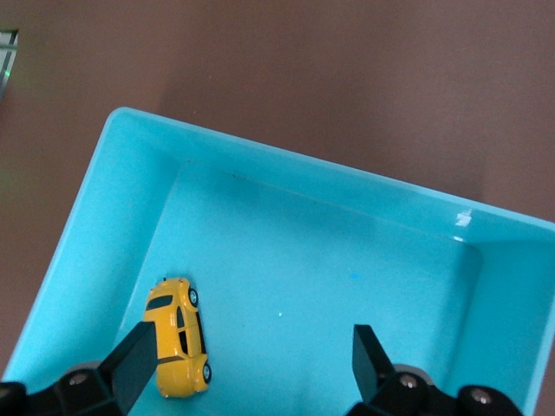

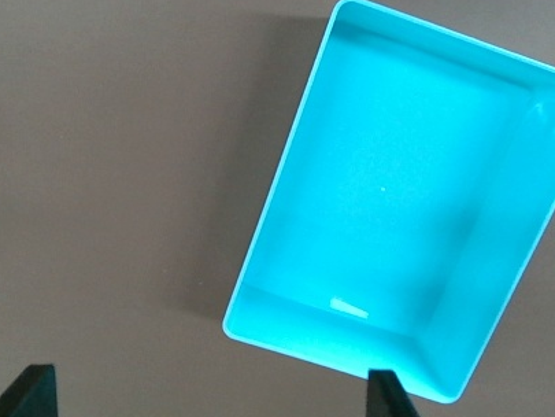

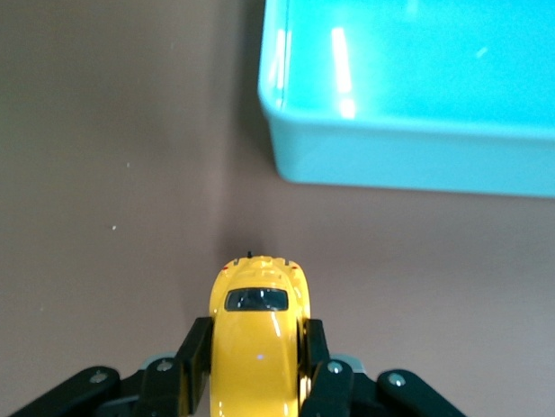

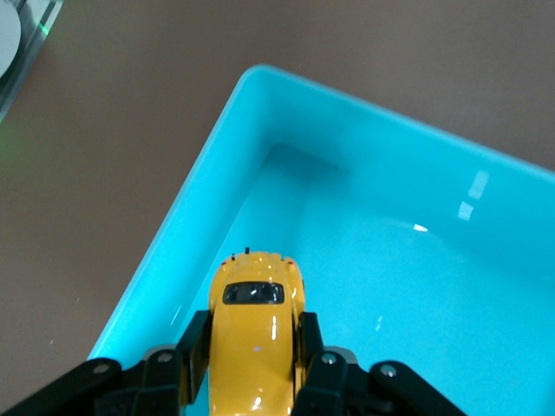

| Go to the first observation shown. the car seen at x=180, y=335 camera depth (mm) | 291 |
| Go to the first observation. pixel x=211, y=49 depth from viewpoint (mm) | 369 |
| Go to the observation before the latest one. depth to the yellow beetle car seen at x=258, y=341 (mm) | 136 |
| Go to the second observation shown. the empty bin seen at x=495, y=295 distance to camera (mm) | 506 |
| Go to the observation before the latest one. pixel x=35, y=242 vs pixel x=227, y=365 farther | pixel x=35, y=242 |
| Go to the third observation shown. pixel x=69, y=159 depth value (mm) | 234 |
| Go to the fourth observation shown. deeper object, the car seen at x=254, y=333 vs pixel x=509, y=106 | pixel x=509, y=106 |
